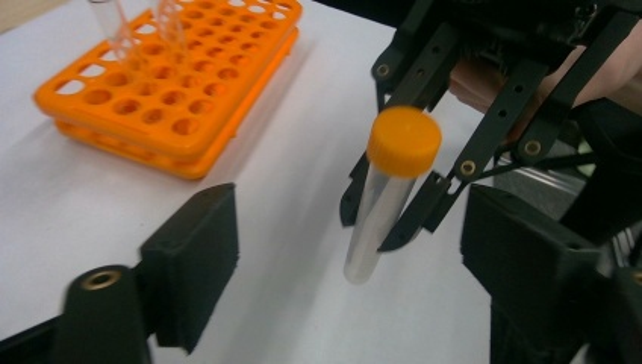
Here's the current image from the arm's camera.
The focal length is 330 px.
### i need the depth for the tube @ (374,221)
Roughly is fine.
about 13 cm

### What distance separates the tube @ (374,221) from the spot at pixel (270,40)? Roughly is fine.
about 25 cm

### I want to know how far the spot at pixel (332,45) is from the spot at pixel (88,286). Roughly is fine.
about 39 cm

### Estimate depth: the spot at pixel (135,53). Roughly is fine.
about 22 cm

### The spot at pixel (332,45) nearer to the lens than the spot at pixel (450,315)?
no

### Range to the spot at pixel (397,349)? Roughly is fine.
about 21 cm

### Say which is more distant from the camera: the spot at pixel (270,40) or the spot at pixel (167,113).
the spot at pixel (270,40)

